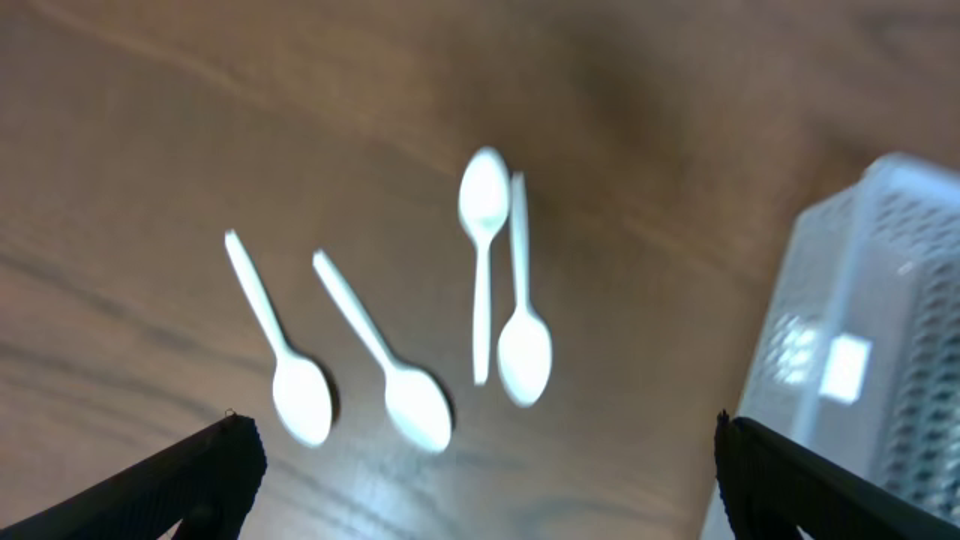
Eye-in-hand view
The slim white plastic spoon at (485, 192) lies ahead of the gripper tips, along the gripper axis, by 28.1 centimetres.
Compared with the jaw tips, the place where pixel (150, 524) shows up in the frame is lower.
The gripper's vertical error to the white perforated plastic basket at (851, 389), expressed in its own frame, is 16.4 centimetres down.
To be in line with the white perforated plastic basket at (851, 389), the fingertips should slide 27.3 centimetres to the right.
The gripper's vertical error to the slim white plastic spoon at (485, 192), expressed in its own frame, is 3.5 centimetres down.
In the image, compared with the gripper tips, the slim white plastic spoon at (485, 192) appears higher.
